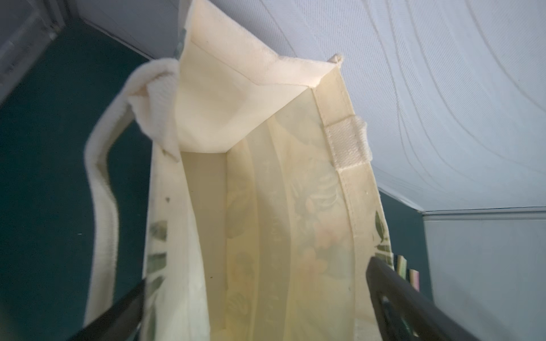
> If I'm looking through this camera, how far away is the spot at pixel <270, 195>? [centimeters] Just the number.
25.2
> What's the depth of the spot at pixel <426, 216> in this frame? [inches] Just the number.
31.6
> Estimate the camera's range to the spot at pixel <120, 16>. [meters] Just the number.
0.279
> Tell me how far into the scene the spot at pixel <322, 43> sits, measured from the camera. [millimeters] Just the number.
255
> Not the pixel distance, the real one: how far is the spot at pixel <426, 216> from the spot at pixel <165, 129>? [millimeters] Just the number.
1030
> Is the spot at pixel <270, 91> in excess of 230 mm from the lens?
no
